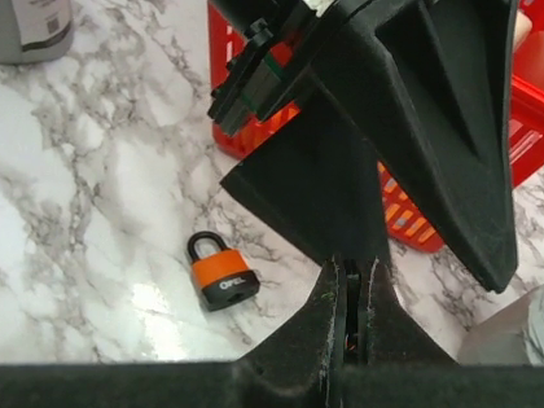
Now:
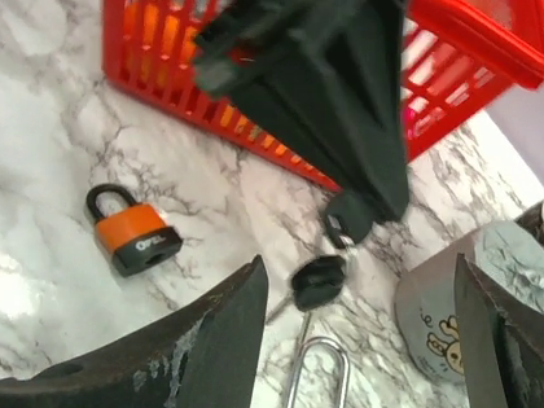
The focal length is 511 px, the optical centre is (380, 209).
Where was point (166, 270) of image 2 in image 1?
[245, 308]
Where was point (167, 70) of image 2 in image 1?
[260, 135]
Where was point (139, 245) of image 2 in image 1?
[222, 284]
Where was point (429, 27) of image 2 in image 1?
hidden
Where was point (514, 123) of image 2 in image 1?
out of view
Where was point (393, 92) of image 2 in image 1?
moved
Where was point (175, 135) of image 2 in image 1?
hidden
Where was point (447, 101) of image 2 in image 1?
hidden
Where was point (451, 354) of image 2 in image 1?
out of view
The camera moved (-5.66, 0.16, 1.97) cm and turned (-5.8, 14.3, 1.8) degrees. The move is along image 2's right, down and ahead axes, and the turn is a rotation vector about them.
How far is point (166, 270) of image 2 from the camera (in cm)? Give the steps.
In image 1: (245, 308)
Lens distortion: small
With the camera's turn undone = (245, 308) rotated by (5.8, -14.3, -1.8) degrees = (102, 269)
Shift in x = 102 - 166 = -64 px
Pixels from centre = 102 - 380 = -278 px
Depth = (focal length * move right - pixels from centre * move ahead) / shift = (511 * (-5.66) - (-278) * 1.97) / (-64) = (-2892.26 - (-547.66)) / (-64) = -2344.6 / (-64) = 36.6 cm
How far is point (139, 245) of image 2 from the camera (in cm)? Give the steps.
In image 1: (222, 284)
Lens distortion: small
With the camera's turn undone = (222, 284) rotated by (5.8, -14.3, -1.8) degrees = (72, 245)
Shift in x = 72 - 139 = -67 px
Pixels from centre = 72 - 380 = -308 px
Depth = (focal length * move right - pixels from centre * move ahead) / shift = (511 * (-5.66) - (-308) * 1.97) / (-67) = (-2892.26 - (-606.76)) / (-67) = -2285.5 / (-67) = 34.1 cm
